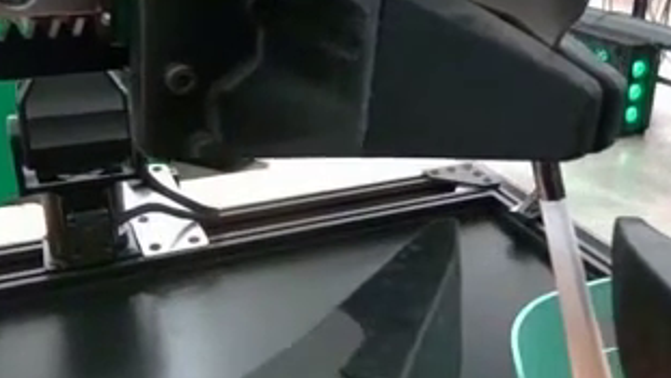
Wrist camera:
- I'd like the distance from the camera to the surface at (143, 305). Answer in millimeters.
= 565
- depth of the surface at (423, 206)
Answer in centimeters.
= 68.5
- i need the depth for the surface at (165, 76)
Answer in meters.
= 0.130
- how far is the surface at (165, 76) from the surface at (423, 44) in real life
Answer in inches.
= 1.9
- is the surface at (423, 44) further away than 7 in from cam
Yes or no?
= No
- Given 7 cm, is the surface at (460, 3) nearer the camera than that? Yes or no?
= No
